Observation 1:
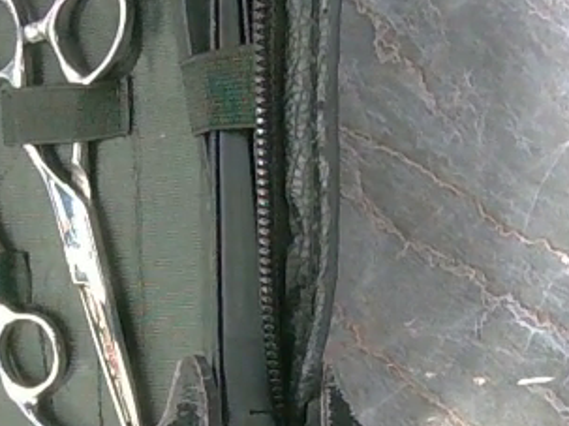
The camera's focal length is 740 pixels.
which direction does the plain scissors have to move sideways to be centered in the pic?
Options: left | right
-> right
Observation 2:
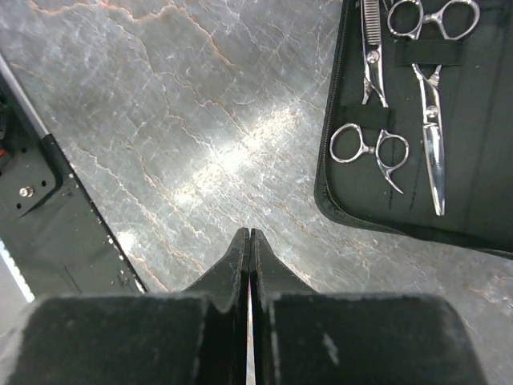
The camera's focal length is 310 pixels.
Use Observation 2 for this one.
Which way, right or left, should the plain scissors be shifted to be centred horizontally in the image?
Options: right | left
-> left
